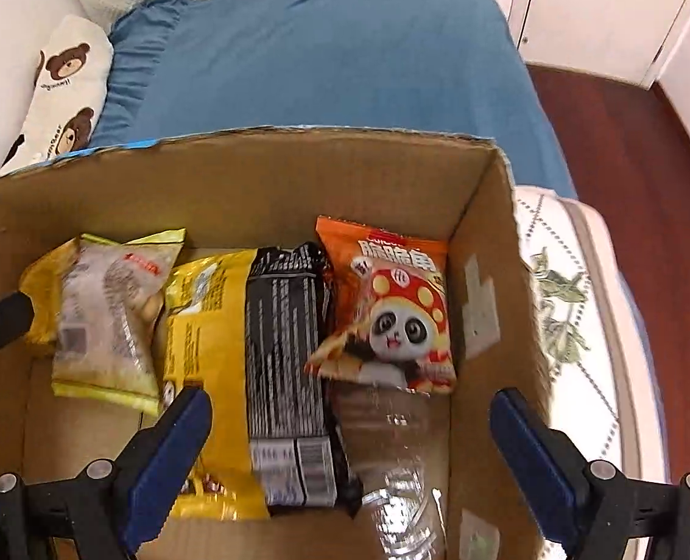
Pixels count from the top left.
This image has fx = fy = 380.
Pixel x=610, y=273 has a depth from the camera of 24.7 centimeters.
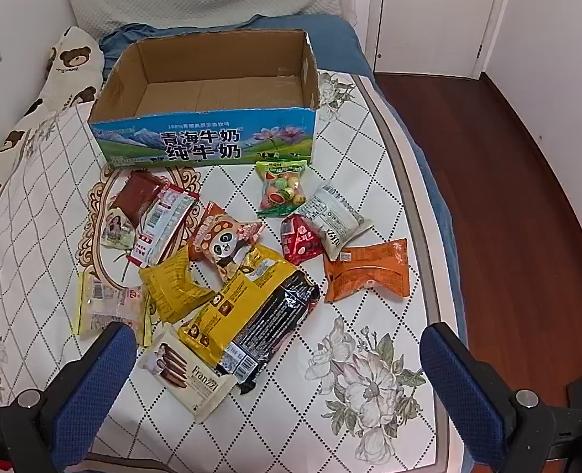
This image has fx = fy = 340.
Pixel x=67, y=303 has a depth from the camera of 46.1 centimeters.
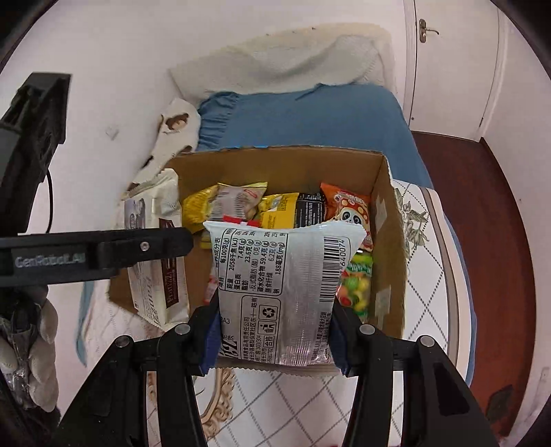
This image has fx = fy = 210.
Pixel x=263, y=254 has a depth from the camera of 9.9 centimeters.
